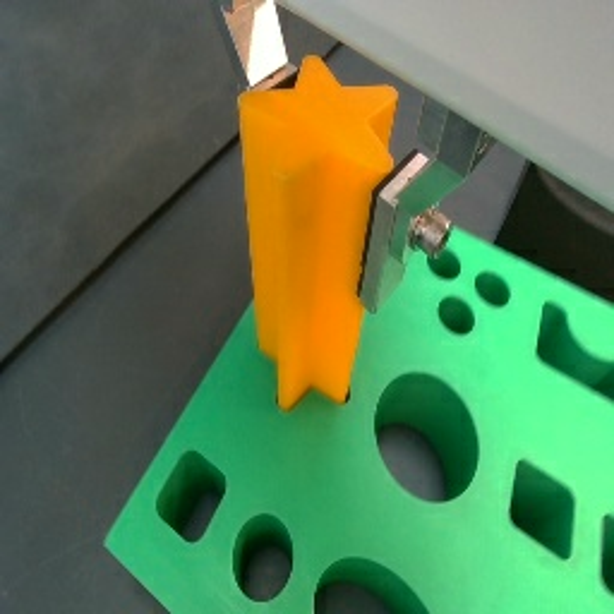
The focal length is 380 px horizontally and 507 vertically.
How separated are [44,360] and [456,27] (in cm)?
29.5

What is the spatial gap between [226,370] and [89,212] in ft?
0.58

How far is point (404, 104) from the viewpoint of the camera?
42.2 centimetres

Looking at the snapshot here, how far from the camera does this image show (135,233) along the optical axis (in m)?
0.32

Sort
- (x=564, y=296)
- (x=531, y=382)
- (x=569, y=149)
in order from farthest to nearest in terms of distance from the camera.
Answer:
(x=564, y=296) > (x=531, y=382) > (x=569, y=149)

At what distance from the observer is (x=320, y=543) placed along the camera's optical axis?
165 mm

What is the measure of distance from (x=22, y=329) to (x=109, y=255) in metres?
0.07

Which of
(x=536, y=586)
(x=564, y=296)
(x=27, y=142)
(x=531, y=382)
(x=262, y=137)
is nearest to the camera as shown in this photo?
(x=262, y=137)

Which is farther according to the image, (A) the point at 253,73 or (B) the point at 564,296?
(B) the point at 564,296

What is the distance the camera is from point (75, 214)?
0.29 metres

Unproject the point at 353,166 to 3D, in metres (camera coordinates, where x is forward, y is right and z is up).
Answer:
(0.111, 0.016, 0.032)

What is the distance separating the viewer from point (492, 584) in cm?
15.8

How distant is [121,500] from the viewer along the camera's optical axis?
220 mm

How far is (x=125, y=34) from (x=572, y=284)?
0.39 meters

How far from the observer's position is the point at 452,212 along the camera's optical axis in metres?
0.34

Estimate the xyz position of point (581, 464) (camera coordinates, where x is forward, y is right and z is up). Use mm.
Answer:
(183, 139, -57)

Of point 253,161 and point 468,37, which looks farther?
point 253,161

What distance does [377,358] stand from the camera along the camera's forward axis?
0.21 m

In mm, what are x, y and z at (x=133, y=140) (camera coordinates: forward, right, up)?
(315, -141, 107)

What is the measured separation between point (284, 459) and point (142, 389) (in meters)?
0.12

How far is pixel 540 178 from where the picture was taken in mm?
260

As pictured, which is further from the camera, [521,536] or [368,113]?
[521,536]

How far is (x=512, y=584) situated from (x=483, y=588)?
0.042 feet
